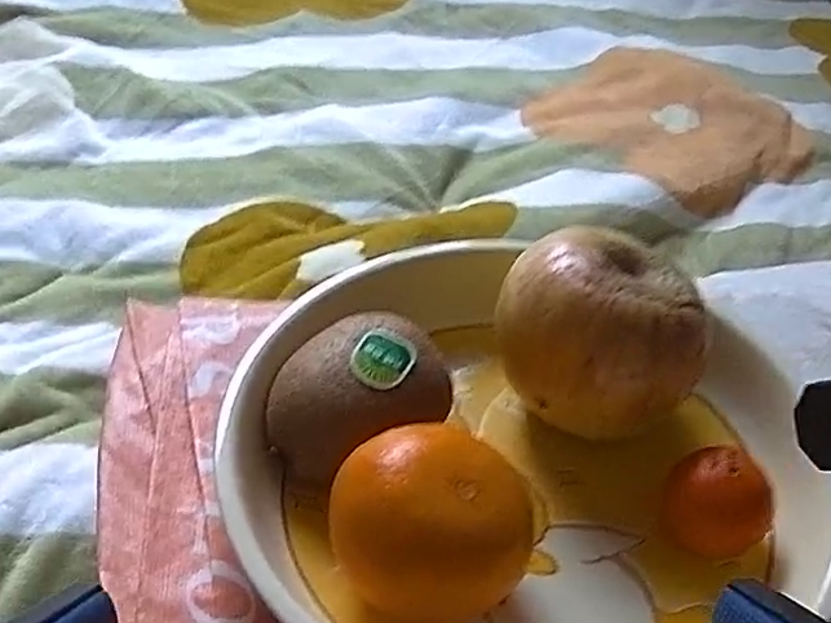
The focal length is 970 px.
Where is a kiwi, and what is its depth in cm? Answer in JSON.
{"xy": [336, 393], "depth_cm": 29.3}
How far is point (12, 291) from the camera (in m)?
0.672
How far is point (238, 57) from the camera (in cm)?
91.2
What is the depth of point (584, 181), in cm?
78.2
